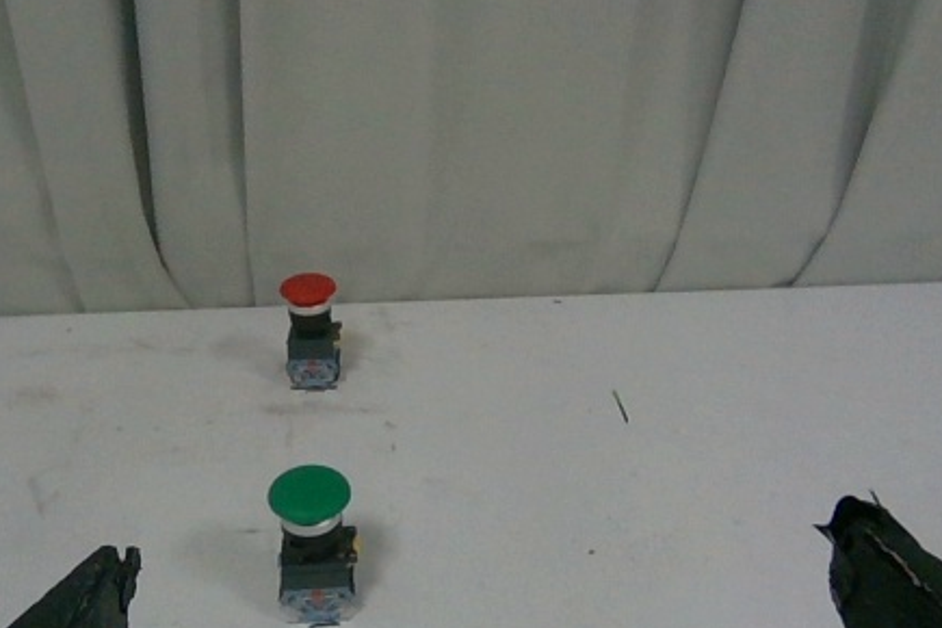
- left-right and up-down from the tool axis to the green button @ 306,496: 1.7 inches to the left and 7.4 inches down
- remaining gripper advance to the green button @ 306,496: 9.5 inches
